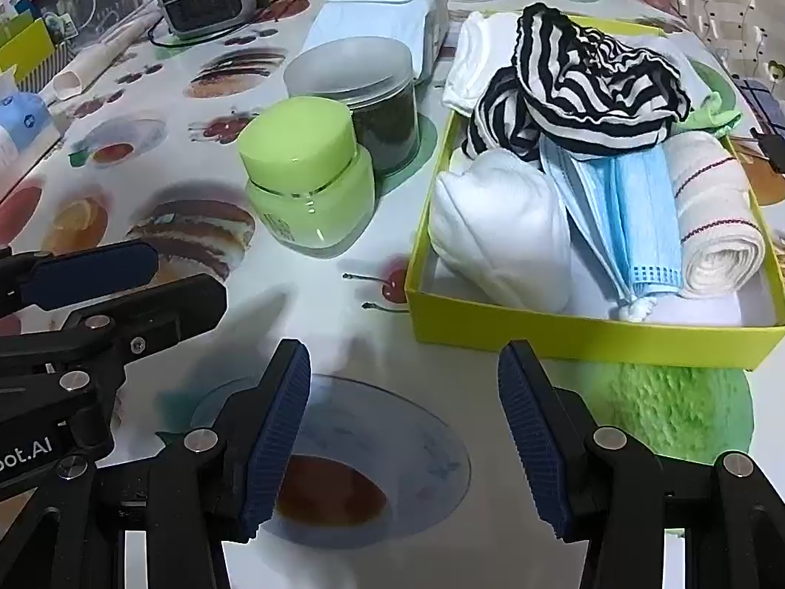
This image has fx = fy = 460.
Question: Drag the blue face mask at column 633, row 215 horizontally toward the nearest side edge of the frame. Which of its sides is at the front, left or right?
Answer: right

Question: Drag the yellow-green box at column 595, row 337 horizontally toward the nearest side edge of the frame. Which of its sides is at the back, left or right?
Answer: left

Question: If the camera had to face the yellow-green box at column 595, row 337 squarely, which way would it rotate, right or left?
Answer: right

